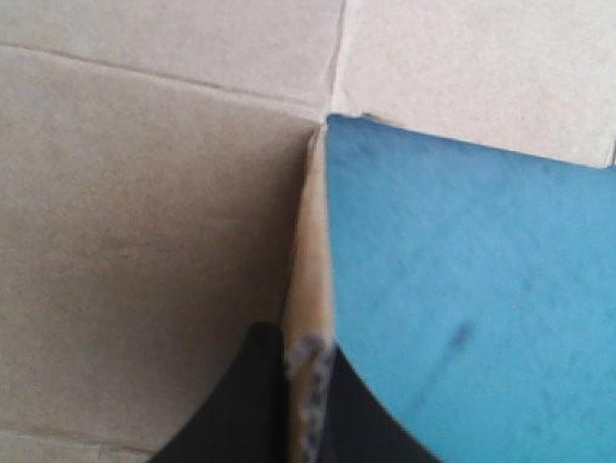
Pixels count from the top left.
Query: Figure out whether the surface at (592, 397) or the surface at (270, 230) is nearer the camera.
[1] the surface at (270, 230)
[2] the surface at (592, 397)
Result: 1
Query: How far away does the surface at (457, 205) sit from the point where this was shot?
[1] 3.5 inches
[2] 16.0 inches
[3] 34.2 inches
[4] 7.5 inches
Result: 4
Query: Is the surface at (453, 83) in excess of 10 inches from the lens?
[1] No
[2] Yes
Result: 1
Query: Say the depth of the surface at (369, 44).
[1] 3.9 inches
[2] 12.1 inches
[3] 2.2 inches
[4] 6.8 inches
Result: 4
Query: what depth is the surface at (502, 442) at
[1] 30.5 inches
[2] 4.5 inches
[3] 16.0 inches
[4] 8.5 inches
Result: 4
